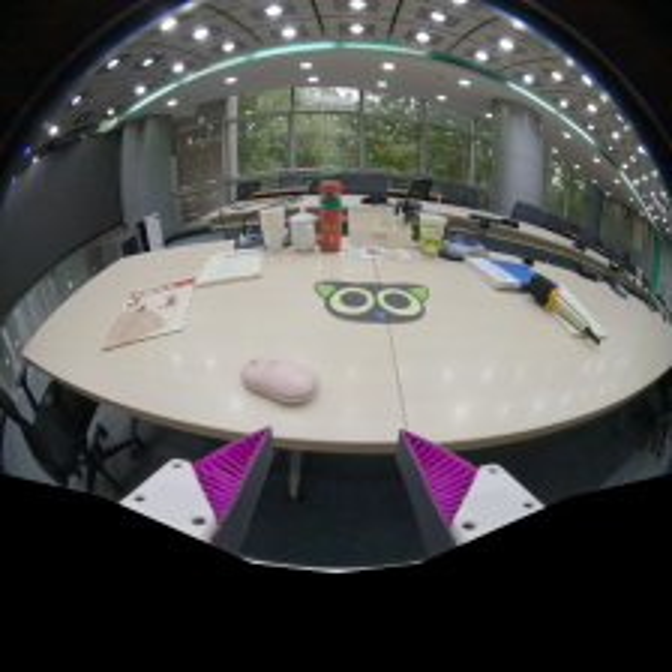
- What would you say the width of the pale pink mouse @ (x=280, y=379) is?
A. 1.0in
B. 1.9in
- B
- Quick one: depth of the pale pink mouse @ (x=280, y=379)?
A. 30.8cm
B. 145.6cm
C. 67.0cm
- A
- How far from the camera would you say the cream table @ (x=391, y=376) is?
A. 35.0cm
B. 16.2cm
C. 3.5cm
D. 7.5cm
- A
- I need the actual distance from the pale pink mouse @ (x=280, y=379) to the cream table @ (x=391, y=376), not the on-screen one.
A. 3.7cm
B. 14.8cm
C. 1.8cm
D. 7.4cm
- B
